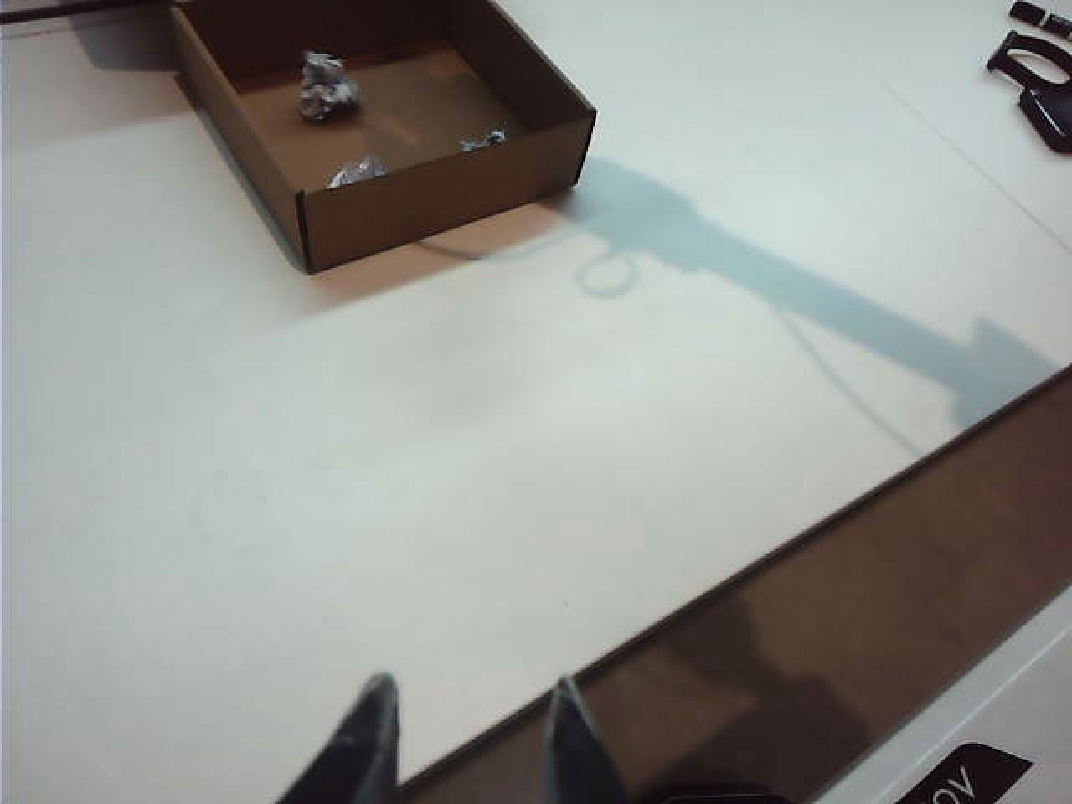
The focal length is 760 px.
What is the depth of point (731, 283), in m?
0.528
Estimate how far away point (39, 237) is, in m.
0.442
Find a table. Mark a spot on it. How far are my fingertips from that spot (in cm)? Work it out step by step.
Where the fingertips would meet: pixel (475, 708), depth ≈ 9.5 cm
Table: pixel (421, 436), depth ≈ 42.0 cm
Forward = object depth - fingertip depth = 42.0 - 9.5 = 32.5 cm
Right of the fingertips ≈ -6.2 cm
Down from the fingertips ≈ -2.0 cm
Straight-line distance = √(forward² + right² + down²) = √(32.5² + (-6.2)² + (-2.0)²) = 33.1 cm
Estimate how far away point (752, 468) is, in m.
0.450
